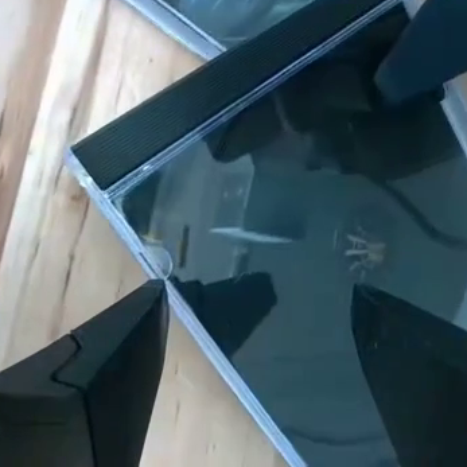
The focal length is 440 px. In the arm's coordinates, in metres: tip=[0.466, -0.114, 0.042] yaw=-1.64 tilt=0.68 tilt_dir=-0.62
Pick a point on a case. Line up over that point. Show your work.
Case: at (285, 191)
Spot straight below the gripper: (239, 308)
Offset right in the image ~ 0.014 m
Offset up in the image ~ 0.035 m
Image right, in the arm's axes = (cos(yaw), sin(yaw)) = (cos(-1.64), sin(-1.64)) = (-0.069, -0.998)
Image up, in the arm's axes = (-sin(yaw), cos(yaw)) = (0.998, -0.069)
Move = offset right * image right + offset up * image up = 0.014 * (-0.069, -0.998) + 0.035 * (0.998, -0.069) = (0.034, -0.016) m
Goal = tip + move = (0.466, -0.114) + (0.034, -0.016) = (0.500, -0.130) m
Distance to move = sqrt(0.034**2 + (-0.016)**2) = 0.038 m
Lined up before moving (within 0.02 m)? 0.038 >= 0.02, so no
